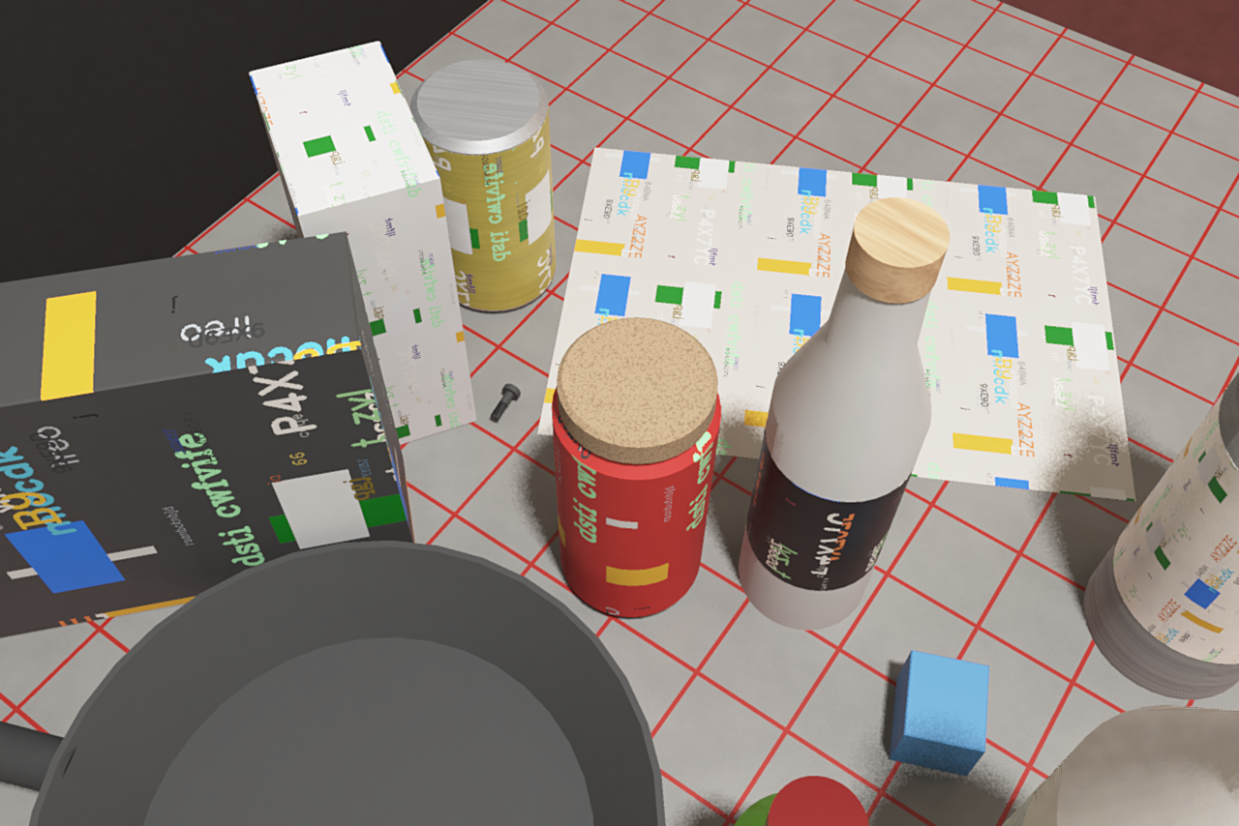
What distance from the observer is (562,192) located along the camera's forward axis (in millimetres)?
709

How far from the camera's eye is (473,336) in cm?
64.8

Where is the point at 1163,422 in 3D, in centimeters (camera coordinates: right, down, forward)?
(27.9, 0.5, 62.1)

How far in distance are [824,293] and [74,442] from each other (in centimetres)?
39.2

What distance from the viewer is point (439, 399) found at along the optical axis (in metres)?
0.59

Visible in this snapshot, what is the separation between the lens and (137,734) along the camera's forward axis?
498 mm

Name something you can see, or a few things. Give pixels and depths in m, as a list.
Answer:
- jar (634,462): 0.446 m

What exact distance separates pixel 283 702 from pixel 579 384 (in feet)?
0.67

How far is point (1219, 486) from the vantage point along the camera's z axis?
43.9 cm

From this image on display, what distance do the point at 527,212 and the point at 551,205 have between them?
0.03 m

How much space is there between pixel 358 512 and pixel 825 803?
0.818 ft

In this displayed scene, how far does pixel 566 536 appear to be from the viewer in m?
0.52

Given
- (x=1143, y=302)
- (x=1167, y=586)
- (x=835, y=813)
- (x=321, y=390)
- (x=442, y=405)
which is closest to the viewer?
(x=835, y=813)

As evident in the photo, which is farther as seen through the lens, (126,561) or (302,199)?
(126,561)

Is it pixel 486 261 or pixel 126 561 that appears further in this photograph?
pixel 486 261

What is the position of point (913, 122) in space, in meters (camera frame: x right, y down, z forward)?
(0.181, -0.180, 0.747)

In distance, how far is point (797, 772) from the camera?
0.52 metres

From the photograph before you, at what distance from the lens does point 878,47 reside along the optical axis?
788 mm
